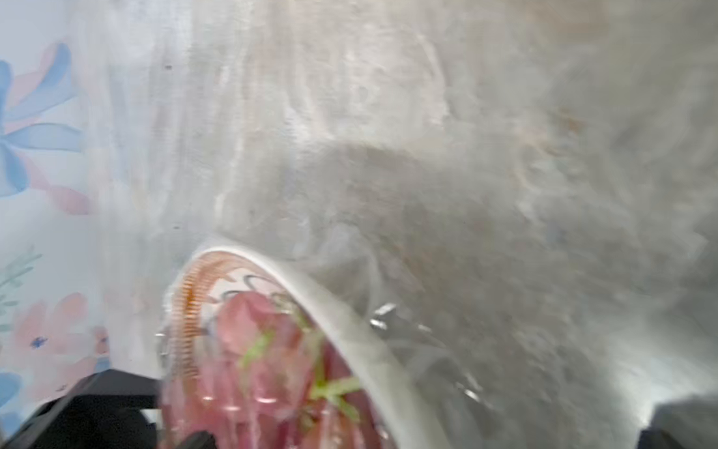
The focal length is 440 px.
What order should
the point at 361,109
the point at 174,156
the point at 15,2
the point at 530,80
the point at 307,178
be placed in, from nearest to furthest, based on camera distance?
the point at 530,80
the point at 361,109
the point at 307,178
the point at 174,156
the point at 15,2

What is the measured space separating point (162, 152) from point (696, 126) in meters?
0.307

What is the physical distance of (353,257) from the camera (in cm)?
17.0

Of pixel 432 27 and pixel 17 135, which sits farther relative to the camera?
pixel 17 135

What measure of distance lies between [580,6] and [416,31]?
0.052 meters

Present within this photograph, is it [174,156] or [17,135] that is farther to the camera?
[17,135]

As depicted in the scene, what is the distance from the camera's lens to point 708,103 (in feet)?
0.244

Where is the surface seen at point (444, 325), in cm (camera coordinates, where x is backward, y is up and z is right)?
(-13.9, -3.0, 2.8)

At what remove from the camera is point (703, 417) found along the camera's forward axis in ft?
0.274

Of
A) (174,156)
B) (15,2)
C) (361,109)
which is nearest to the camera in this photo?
(361,109)

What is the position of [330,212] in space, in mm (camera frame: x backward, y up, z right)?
(-178, 5, -10)

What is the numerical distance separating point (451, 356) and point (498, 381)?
0.018 m

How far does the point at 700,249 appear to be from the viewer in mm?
79

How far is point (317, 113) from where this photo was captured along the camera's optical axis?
0.175m

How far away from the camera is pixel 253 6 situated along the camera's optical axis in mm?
200

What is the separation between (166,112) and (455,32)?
0.231 m

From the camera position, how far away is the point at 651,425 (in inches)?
3.62

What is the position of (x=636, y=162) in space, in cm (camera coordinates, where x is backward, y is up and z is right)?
(-8.7, 1.3, 6.1)

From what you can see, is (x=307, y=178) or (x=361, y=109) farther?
(x=307, y=178)

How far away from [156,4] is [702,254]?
308 mm

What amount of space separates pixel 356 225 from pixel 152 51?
21.4cm

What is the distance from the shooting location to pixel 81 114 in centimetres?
49.5

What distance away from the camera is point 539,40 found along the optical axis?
100mm
